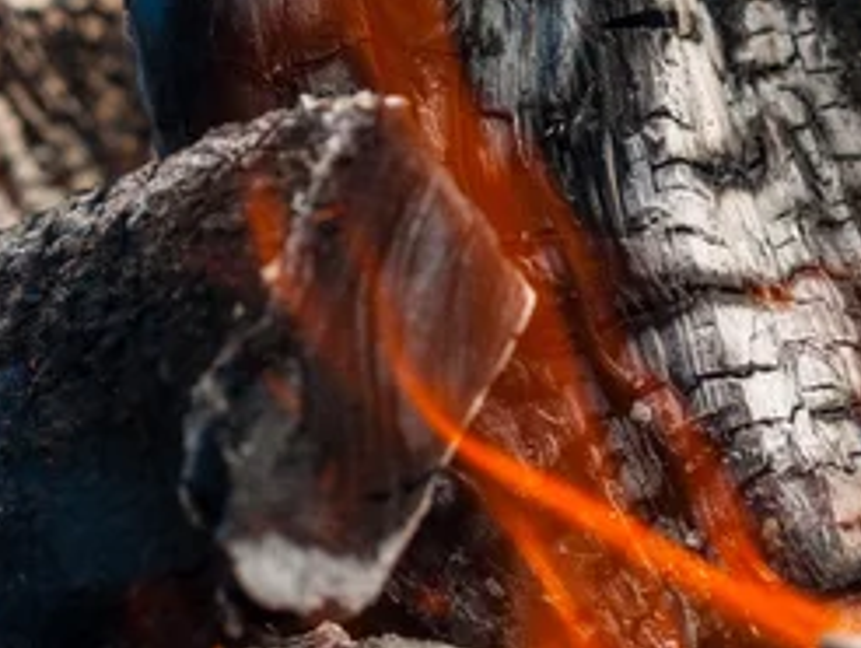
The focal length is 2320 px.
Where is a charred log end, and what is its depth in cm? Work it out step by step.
Location: (351, 373)
Edges: (271, 607), (407, 113)
Size in pixels = sqrt((407 - 271)**2 + (607 - 113)**2) = 512 px
Actual size ~ 8.2 cm
Distance from the camera = focal length * actual size / size in pixels = 2320 * 8.2 / 512 = 37.2 cm
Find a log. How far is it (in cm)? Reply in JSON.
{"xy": [726, 47], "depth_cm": 46.7}
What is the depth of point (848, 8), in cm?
49.1
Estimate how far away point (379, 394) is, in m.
0.37
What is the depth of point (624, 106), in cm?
43.8
